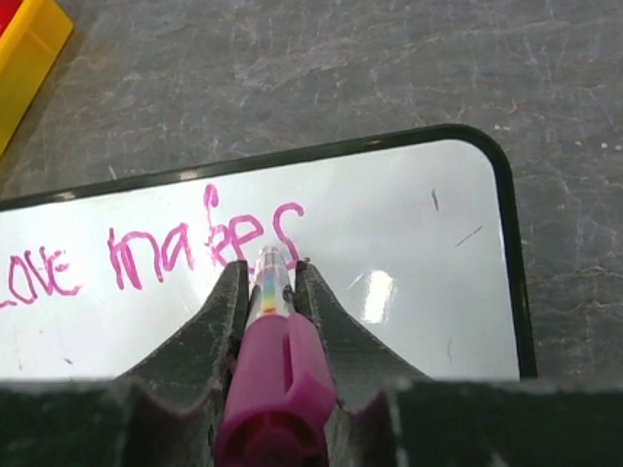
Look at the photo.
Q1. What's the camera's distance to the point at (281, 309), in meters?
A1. 0.112 m

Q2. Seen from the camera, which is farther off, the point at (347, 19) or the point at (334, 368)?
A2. The point at (347, 19)

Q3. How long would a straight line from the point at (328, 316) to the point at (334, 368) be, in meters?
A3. 0.024 m

